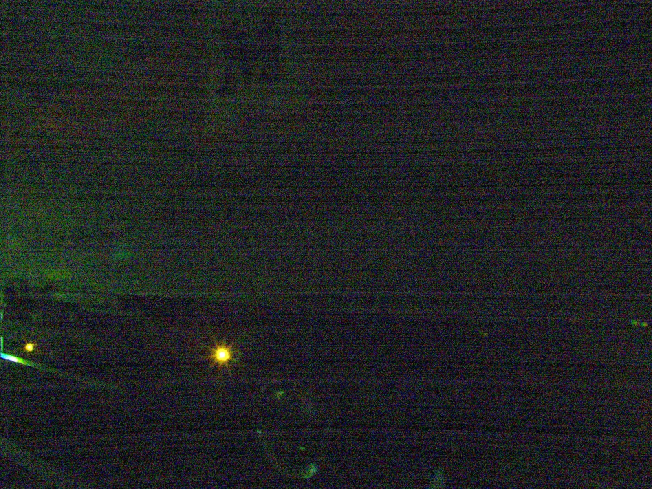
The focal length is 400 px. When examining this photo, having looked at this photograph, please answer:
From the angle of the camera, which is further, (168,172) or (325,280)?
(168,172)

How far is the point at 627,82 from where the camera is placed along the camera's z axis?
4.57 ft

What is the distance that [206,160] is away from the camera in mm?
2594

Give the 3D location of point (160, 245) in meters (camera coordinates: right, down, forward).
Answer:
(-1.15, 0.01, 2.83)

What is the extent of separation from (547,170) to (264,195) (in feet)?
4.79

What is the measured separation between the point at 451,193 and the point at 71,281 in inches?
130

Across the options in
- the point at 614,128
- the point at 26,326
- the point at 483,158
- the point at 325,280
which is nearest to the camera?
the point at 614,128

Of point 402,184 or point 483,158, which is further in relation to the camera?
point 402,184

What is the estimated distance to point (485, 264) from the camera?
1.64 metres

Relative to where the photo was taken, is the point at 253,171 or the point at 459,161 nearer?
the point at 459,161

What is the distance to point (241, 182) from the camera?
2.24m

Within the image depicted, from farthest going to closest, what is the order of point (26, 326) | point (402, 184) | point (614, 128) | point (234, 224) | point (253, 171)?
point (26, 326) > point (234, 224) > point (253, 171) > point (402, 184) > point (614, 128)

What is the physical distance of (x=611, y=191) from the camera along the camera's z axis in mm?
1437

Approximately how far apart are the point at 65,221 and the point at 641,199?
4016mm

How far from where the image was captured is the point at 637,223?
1.38 meters

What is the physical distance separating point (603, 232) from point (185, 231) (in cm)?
234

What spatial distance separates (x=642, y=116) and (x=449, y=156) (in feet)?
2.24

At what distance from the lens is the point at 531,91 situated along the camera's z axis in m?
1.55

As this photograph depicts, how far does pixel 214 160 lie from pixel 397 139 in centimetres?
125

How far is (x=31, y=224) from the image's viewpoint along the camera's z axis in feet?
12.9

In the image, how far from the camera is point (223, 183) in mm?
2425

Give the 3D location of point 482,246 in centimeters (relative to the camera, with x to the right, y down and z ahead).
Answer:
(66, 1, 165)

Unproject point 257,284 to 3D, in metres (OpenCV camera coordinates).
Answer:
(-0.40, 0.22, 2.34)
